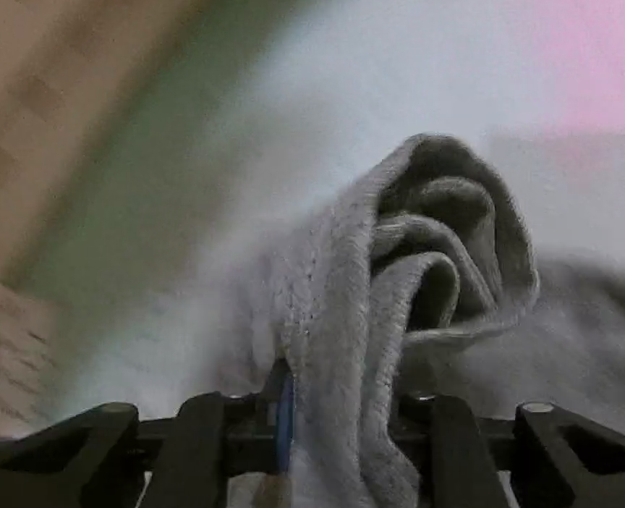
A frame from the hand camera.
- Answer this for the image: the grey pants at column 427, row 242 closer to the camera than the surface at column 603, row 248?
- Yes
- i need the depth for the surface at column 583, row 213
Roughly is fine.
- About 26 cm
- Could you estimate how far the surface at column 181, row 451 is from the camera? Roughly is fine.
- About 8 cm
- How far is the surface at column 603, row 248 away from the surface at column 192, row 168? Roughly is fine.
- About 48 cm
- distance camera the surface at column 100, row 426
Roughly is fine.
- About 8 cm
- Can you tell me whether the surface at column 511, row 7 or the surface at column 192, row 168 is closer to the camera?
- The surface at column 511, row 7
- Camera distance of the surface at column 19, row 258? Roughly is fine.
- About 78 cm
